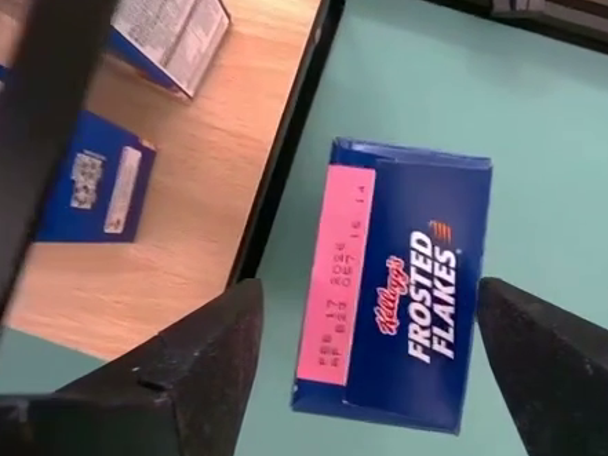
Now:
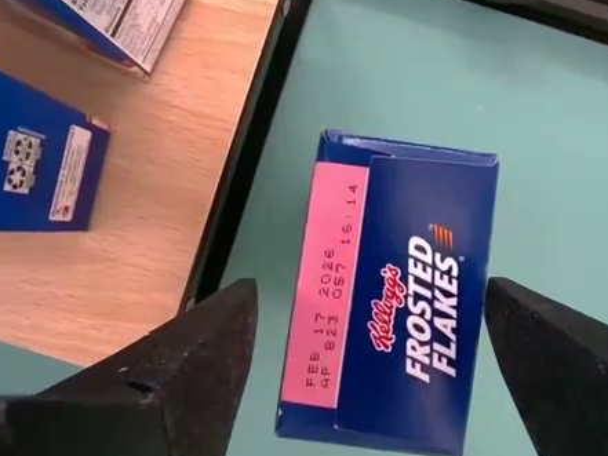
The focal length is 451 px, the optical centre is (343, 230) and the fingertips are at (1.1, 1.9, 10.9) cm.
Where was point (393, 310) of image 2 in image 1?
[397, 297]
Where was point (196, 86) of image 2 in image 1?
[234, 109]
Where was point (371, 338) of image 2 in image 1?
[377, 322]
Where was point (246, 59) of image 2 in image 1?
[280, 85]
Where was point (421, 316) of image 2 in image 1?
[422, 302]
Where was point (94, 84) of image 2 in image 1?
[143, 108]
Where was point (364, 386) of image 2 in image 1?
[371, 366]
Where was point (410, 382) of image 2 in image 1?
[412, 362]
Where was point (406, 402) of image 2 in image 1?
[408, 381]
